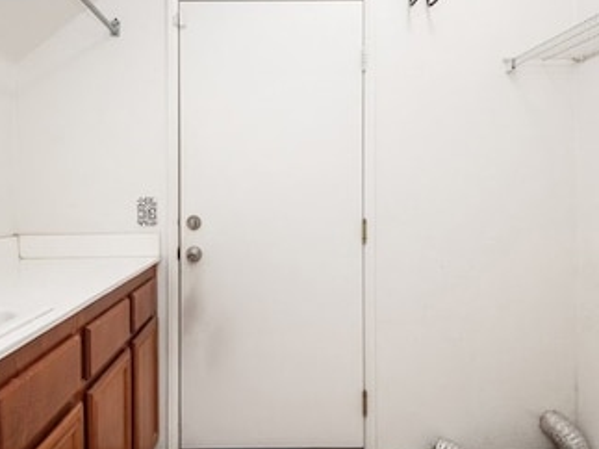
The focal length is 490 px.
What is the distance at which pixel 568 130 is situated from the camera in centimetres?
212

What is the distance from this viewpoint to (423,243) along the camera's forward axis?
6.94 feet

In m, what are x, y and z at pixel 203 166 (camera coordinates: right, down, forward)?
(-0.42, -0.25, 2.04)

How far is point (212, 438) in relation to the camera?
2090 mm

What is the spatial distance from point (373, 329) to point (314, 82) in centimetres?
108

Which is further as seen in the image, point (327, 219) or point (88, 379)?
point (327, 219)

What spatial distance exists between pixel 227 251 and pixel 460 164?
1.06 meters

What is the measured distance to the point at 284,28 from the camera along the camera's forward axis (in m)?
2.04

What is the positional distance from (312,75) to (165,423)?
160 cm

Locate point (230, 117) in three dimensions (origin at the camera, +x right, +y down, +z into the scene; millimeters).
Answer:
(-297, -456, 2039)

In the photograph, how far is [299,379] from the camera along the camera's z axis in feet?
6.91

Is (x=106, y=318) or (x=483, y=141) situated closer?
(x=106, y=318)

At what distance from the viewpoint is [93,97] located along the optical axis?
79.4 inches

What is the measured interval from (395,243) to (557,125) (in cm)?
84

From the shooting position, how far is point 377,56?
207 cm

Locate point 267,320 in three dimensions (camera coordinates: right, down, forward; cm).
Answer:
(-14, 40, 209)

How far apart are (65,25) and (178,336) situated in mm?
1404

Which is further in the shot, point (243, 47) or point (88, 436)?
point (243, 47)

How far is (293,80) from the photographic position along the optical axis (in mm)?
2050

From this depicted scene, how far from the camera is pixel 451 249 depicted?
2119 millimetres

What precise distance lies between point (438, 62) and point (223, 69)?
0.91 metres
